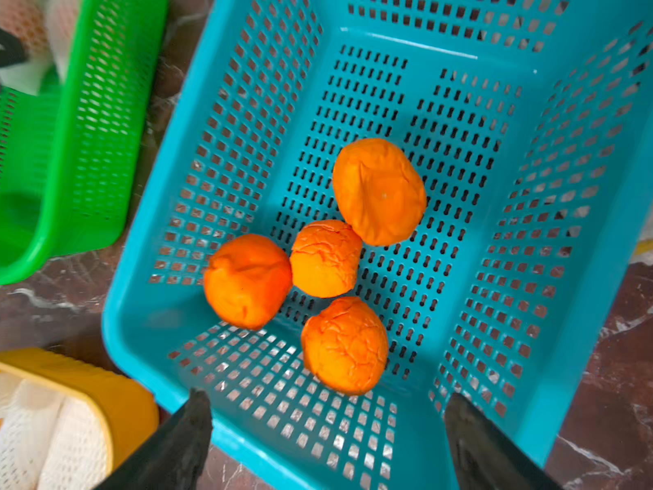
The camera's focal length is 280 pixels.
Should a rope on the blue basket at (531, 101) be pulled leftwards to centre it in the frame? Answer: yes
As the camera sees it, are both 'the gripper isn't left of the bright orange at (248, 272)' and 'the bright orange at (248, 272) isn't right of the gripper' true? Answer: yes
